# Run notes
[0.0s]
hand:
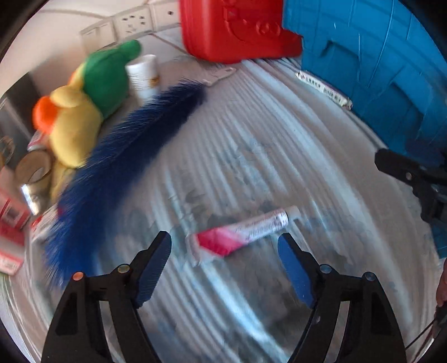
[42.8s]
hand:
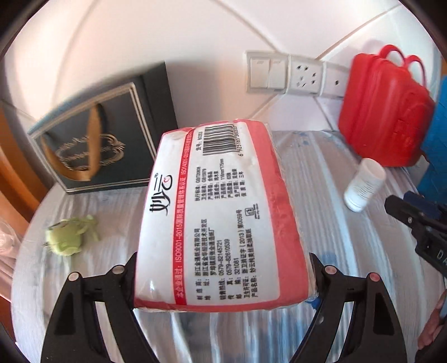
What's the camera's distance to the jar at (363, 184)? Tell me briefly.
I'd estimate 155 millimeters.

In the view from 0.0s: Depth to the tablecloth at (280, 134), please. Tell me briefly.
Approximately 177 millimeters.

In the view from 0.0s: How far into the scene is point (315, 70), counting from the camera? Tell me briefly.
219 millimeters or so.

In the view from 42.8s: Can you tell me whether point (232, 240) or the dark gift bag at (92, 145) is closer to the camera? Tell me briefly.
Point (232, 240), it seems.

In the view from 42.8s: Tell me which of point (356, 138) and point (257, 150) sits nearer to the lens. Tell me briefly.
Should be point (257, 150).

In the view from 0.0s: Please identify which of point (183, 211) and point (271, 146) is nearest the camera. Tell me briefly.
The closer one is point (183, 211).

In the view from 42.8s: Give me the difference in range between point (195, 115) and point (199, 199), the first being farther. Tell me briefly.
Depth difference is 230 millimeters.

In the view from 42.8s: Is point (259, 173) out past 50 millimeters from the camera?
yep

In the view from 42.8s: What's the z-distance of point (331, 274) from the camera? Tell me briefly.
Roughly 63 millimeters.

